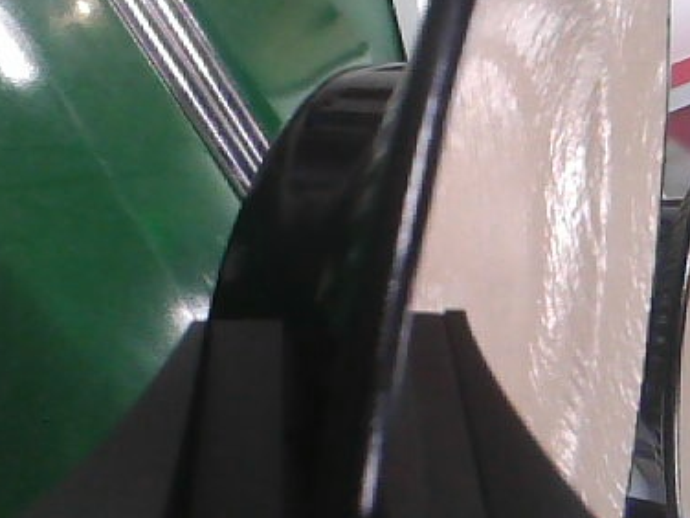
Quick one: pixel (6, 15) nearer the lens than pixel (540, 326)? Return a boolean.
false
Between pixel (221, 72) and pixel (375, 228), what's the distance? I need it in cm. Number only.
58
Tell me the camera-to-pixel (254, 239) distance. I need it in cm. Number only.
13
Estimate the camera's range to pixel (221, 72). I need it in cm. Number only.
65
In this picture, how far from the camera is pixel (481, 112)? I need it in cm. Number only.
17
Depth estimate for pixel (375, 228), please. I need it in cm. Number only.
9
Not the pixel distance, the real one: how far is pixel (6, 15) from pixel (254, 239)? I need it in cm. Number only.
39
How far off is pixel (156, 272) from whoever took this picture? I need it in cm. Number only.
52
